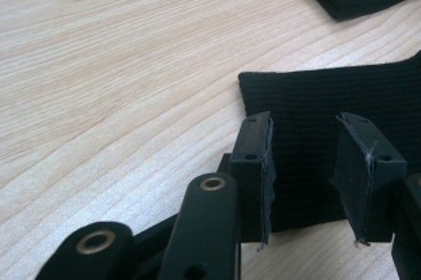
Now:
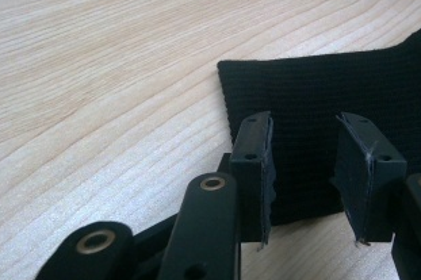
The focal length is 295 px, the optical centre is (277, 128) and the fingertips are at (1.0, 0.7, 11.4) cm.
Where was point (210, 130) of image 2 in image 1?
[231, 137]
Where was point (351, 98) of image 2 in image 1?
[364, 109]
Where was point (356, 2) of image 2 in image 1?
[369, 16]
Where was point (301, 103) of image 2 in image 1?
[317, 113]
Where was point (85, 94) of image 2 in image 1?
[115, 101]
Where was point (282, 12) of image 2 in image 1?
[298, 26]
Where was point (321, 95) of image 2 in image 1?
[336, 106]
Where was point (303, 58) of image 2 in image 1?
[319, 71]
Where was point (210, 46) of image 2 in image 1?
[230, 58]
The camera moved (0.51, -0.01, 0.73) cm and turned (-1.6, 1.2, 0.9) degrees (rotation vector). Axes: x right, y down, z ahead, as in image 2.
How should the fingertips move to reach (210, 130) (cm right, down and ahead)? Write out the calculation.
Same point in image 1: (231, 137)
Lens distortion: small
Corrected for the turn = (231, 137) rotated by (1.6, -1.2, -0.9) degrees = (225, 130)
Disparity in x = 225 - 210 = 15 px
Pixels from centre = 225 - 277 = -52 px
Depth = (focal length × move right - pixels from centre × move ahead) / disparity = (295 × 0.51 - (-52) × 0.73) / 15 = (150.45 - (-37.96)) / 15 = 188.41 / 15 = 12.6 cm
Right of the camera = (x - centre x) × depth / focal length = (210 - 277) × 12.6 / 295 = -2.9 cm
Down from the camera = (y - centre y) × depth / focal length = (130 - 128) × 12.6 / 295 = 0.1 cm
From the fingertips = (right, down, depth) - fingertips = (-2.9, 0.1, 12.6) - (1.0, 0.7, 11.4) = (-3.9, -0.6, 1.2) cm
Between the fingers? maybe
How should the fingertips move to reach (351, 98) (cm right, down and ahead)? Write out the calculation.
Same point in image 1: (364, 109)
Lens distortion: small
Corrected for the turn = (364, 109) rotated by (1.6, -1.2, -0.9) degrees = (357, 100)
Disparity in x = 357 - 351 = 6 px, too small to triangulate
Depth by eye ≈ 12.5 cm
Right of the camera = (x - centre x) × depth / focal length = (351 - 277) × 12.5 / 295 = 3.1 cm
Down from the camera = (y - centre y) × depth / focal length = (98 - 128) × 12.5 / 295 = -1.3 cm
From the fingertips = (right, down, depth) - fingertips = (3.1, -1.3, 12.5) - (1.0, 0.7, 11.4) = (2.1, -2.0, 1.1) cm
Between the fingers? no
